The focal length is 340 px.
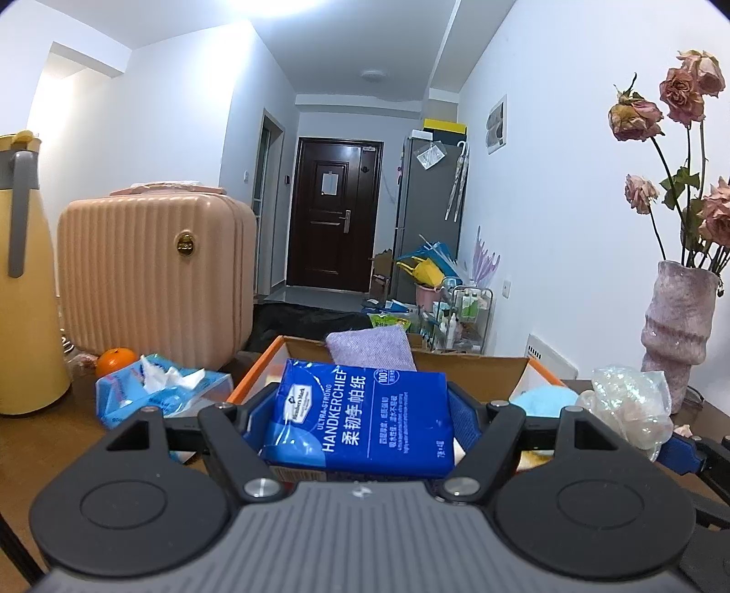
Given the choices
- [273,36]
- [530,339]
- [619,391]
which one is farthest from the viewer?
[273,36]

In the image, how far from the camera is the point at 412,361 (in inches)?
15.31

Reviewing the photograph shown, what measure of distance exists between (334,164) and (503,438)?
4707 mm

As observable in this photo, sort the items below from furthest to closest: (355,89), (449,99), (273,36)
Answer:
(355,89) > (449,99) > (273,36)

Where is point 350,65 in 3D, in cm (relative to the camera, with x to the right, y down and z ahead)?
(-14.1, -257.1, 302.7)

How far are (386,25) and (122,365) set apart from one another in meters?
3.046

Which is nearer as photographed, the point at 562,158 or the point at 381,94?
the point at 562,158

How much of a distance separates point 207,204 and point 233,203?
6.2 cm

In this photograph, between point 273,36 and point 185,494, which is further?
point 273,36

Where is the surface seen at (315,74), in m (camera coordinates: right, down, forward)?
(-0.563, -2.672, 3.280)

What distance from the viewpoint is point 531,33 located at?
123.1 centimetres

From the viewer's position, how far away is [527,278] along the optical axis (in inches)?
58.19

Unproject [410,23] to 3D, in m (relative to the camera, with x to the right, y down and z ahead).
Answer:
(0.385, -2.292, 2.069)

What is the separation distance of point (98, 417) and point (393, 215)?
4457mm

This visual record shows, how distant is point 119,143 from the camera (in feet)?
7.391

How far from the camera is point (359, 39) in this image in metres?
2.445

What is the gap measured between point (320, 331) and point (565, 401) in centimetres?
100.6

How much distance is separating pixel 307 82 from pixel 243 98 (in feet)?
5.017

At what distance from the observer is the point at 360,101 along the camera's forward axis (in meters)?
3.907

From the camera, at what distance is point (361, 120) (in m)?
4.154

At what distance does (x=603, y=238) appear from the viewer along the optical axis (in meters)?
0.884

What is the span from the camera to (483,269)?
211.2 centimetres

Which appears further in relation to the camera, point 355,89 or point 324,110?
point 324,110
